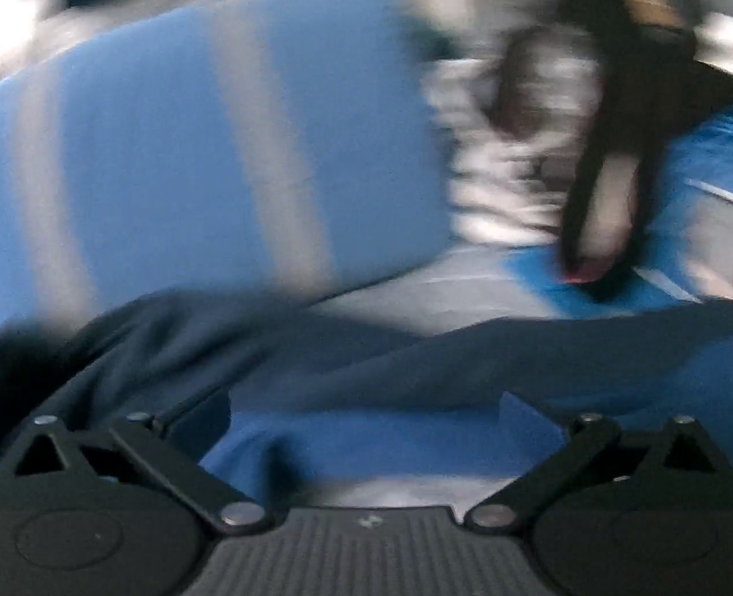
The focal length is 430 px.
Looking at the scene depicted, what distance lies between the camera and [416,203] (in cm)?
40.8

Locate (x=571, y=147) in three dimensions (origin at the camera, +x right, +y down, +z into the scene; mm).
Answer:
(188, -137, 345)

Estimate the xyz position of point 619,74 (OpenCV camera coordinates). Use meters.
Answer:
(0.249, -0.218, 0.325)

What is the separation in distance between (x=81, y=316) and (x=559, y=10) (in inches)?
22.52

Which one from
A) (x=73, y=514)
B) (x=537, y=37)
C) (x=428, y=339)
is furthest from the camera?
(x=537, y=37)

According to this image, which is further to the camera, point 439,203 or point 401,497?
point 439,203

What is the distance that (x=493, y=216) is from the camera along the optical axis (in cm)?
41.6

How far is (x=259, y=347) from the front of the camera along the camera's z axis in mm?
293

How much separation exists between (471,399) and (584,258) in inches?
6.92

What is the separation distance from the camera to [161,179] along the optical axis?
324 mm

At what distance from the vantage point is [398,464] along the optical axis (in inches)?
8.26

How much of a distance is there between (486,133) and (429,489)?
314 millimetres

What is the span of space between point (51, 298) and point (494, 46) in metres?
0.488

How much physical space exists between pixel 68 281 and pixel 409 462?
31.7cm

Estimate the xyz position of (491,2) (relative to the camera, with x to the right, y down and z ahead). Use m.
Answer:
(0.140, -0.329, 0.382)

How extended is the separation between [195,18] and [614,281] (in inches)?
17.44

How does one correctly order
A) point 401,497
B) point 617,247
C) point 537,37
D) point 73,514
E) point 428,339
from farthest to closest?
1. point 537,37
2. point 617,247
3. point 428,339
4. point 401,497
5. point 73,514

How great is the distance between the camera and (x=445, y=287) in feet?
1.307

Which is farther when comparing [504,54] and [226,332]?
[504,54]

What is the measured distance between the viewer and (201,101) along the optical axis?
32.4cm

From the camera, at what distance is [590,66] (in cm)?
33.8

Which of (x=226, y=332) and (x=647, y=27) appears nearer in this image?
(x=226, y=332)

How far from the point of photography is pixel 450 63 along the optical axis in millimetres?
403
